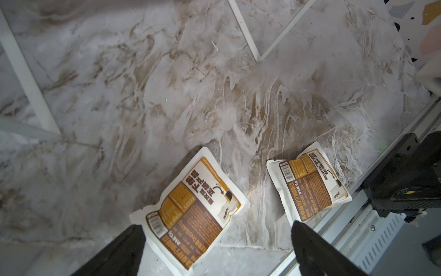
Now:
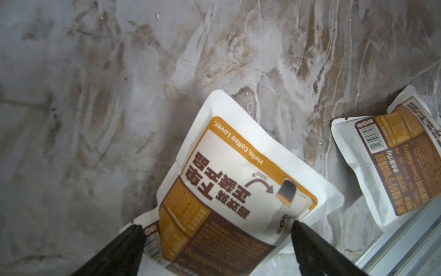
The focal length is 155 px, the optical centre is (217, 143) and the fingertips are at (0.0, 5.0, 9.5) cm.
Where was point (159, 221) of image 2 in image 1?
[160, 209]
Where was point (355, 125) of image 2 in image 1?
[279, 164]
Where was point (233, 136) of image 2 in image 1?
[209, 166]
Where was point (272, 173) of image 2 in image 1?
[223, 186]
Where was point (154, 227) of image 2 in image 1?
[155, 213]
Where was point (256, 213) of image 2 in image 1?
[215, 203]
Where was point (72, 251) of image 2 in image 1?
[99, 235]
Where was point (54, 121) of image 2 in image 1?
[101, 154]
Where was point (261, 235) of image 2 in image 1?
[216, 217]
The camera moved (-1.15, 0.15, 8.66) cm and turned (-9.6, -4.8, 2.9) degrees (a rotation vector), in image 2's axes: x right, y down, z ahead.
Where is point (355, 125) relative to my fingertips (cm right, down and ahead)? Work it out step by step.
Match in image 1: (279, 164)
Lens distortion: small
Corrected for the turn = (279, 164) rotated by (9.6, 4.8, -2.9) degrees = (294, 135)
Disparity in x = 294 - 355 = -61 px
Pixels from centre = 294 - 217 = 77 px
Depth = (focal length * move right - pixels from centre * move ahead) / disparity = (155 * (-1.15) - 77 * 8.66) / (-61) = (-178.25 - 666.82) / (-61) = -845.07 / (-61) = 13.9 cm
Right of the camera = (x - centre x) * depth / focal length = (355 - 217) * 13.9 / 155 = 12.4 cm
Down from the camera = (y - centre y) * depth / focal length = (125 - 143) * 13.9 / 155 = -1.6 cm
From the fingertips = (right, down, depth) - fingertips = (12.4, -1.6, 13.9) - (0.0, 5.0, 9.5) = (12.4, -6.6, 4.4) cm
Is that point where the fingertips would close? no
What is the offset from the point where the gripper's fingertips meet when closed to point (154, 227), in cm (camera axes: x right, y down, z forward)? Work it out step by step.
Match in image 1: (155, 213)
Lens distortion: small, but non-square pixels can throw off triangulation
Depth ≈ 9.9 cm
Right of the camera ≈ -4.1 cm
Down from the camera ≈ 5.0 cm
From the fingertips = (right, down, depth) - fingertips = (-4.1, 5.0, 9.9) - (0.0, 5.0, 9.5) = (-4.1, 0.0, 0.4) cm
Is that point where the fingertips would close? maybe
